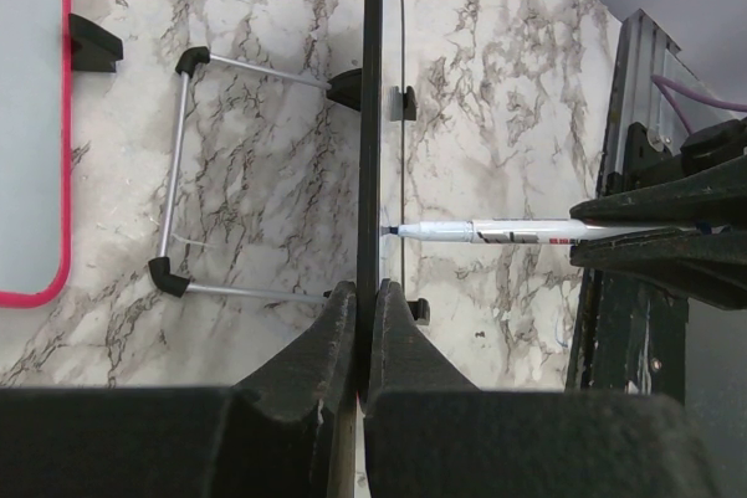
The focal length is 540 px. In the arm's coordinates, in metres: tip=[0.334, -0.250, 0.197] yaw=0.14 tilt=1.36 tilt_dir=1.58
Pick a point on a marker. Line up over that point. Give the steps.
Marker: at (481, 231)
Going straight down, the gripper lands at: (212, 388)
Error right in the picture ≈ 0.061 m
Error up in the picture ≈ 0.043 m
Picture right, in the arm's axes = (cos(yaw), sin(yaw)) = (cos(0.14), sin(0.14)) = (0.990, 0.140)
Picture up, in the arm's axes = (-sin(yaw), cos(yaw)) = (-0.140, 0.990)
Move = error right · picture right + error up · picture up = 0.061 · (0.990, 0.140) + 0.043 · (-0.140, 0.990) = (0.054, 0.051) m
Goal = tip + move = (0.334, -0.250) + (0.054, 0.051) = (0.388, -0.199) m
Distance to move = √(0.054² + 0.051²) = 0.074 m
Lined up already (within 0.02 m)? 0.074 ≥ 0.02, so no
